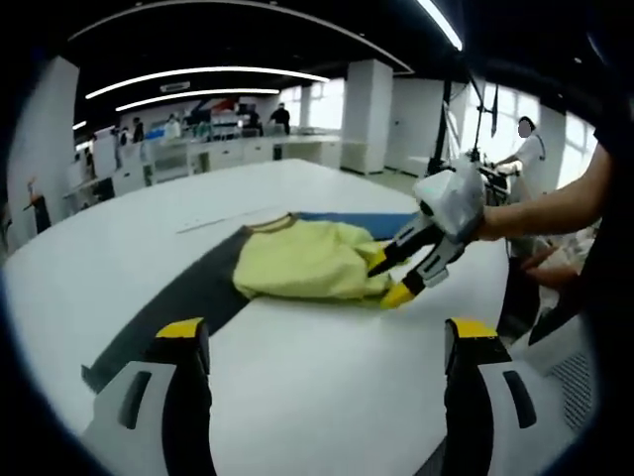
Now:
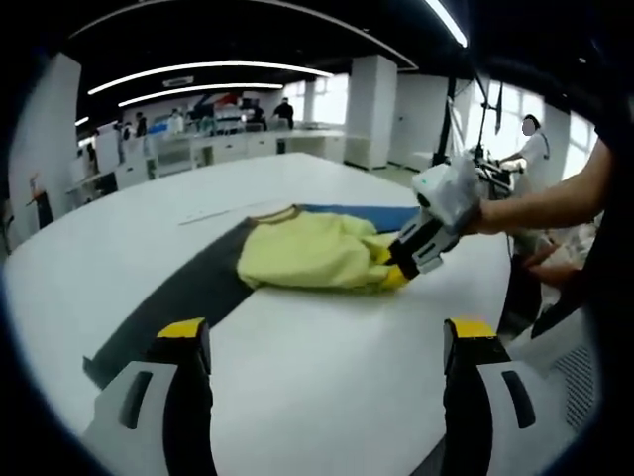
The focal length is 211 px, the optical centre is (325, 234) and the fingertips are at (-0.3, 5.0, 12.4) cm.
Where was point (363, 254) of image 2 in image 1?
[359, 264]
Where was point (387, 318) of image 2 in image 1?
[387, 328]
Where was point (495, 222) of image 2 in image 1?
[497, 228]
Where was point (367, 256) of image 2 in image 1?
[363, 266]
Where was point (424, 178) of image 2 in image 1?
[428, 185]
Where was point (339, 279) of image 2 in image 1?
[336, 290]
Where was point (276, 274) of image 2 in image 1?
[272, 284]
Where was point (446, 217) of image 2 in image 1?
[449, 226]
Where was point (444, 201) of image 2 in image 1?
[448, 210]
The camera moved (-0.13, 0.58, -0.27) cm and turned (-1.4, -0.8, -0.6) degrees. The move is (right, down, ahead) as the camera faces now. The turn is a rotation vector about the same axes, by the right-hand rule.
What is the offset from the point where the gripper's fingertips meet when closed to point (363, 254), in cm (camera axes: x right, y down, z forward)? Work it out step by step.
Same point in image 1: (359, 264)
Lens distortion: small
Corrected for the turn = (359, 264) rotated by (1.4, 0.8, 0.6) degrees = (362, 259)
Parallax in y = 259 - 254 = 5 px, too small to triangulate
Depth: about 27.0 cm
Right of the camera = (x - centre x) * depth / focal length = (363 - 325) * 27.0 / 211 = 4.9 cm
Down from the camera = (y - centre y) * depth / focal length = (254 - 234) * 27.0 / 211 = 2.6 cm
Offset = (right, down, depth) - fingertips = (4.9, 2.6, 27.0) - (-0.3, 5.0, 12.4) = (5.2, -2.4, 14.6) cm
If I closed now, would that point be between the fingertips? no
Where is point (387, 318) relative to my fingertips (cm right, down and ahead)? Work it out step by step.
Same point in image 1: (387, 328)
Lens distortion: small
Corrected for the turn = (387, 328) rotated by (1.4, 0.8, 0.6) degrees = (389, 323)
Parallax in y = 323 - 318 = 5 px, too small to triangulate
Depth: about 24.3 cm
Right of the camera: about 7.9 cm
Down from the camera: about 10.6 cm
Offset = (right, down, depth) - fingertips = (7.9, 10.6, 24.3) - (-0.3, 5.0, 12.4) = (8.2, 5.6, 11.9) cm
If I closed now, would that point be between the fingertips? no
